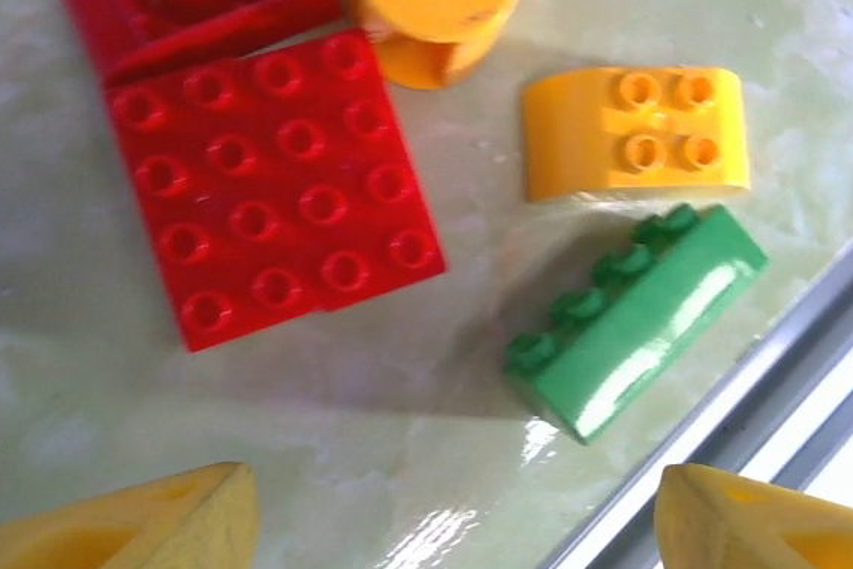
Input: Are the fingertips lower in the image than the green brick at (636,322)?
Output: Yes.
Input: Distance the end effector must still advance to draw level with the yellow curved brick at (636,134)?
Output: ~3.1in.
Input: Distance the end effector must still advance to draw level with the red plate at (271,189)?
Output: ~2.3in.
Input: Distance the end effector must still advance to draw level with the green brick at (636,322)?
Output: ~1.8in.
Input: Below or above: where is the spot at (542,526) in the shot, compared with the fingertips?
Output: Below.
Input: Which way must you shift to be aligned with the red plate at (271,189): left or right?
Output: Left.
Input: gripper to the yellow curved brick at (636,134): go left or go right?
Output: Right.
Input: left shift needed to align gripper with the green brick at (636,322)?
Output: No.
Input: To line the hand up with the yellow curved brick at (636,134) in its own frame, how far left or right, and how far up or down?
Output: 1.8in to the right, 1.2in up.
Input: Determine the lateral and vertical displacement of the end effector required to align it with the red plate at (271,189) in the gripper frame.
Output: 1.7in to the left, 0.9in up.
